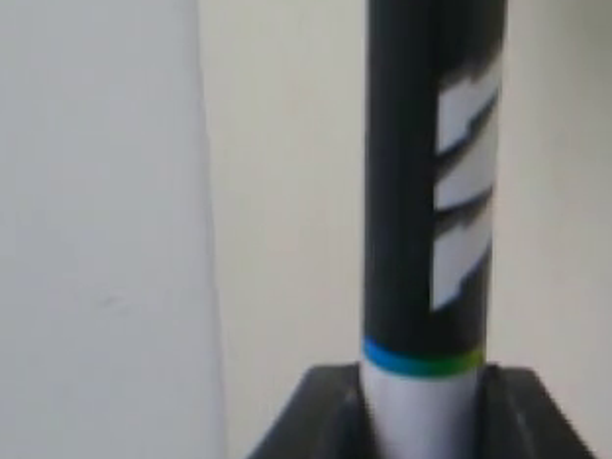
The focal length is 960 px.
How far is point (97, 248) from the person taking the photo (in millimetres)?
379

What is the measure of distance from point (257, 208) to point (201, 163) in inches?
2.03

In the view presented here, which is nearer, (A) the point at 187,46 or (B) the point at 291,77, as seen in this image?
(B) the point at 291,77

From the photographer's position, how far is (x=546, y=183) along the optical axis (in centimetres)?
20.1

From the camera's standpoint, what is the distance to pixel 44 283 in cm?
37.3

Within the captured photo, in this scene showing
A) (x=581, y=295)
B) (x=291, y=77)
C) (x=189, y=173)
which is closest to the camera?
(x=581, y=295)

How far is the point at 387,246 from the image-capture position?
0.302ft

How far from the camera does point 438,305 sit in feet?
0.30

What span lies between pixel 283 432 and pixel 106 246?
11.48 inches

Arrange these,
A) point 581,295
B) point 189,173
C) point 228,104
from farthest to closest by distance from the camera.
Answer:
point 189,173 → point 228,104 → point 581,295

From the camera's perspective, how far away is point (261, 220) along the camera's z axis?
34.8 cm

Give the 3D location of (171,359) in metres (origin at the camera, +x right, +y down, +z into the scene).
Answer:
(-0.055, 0.054, 0.416)

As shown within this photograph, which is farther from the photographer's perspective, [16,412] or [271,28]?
[16,412]

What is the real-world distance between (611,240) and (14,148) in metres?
0.23

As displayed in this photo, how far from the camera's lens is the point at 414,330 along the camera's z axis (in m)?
0.09

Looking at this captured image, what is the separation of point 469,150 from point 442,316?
0.02 m

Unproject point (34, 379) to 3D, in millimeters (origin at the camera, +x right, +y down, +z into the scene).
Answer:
(-101, 56, 385)

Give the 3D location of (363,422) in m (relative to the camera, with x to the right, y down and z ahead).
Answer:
(0.006, 0.020, 0.104)

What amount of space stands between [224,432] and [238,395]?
0.04 meters

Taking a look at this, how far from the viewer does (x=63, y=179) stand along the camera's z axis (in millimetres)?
361

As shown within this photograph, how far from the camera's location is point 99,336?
393 millimetres

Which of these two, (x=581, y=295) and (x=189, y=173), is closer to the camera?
(x=581, y=295)
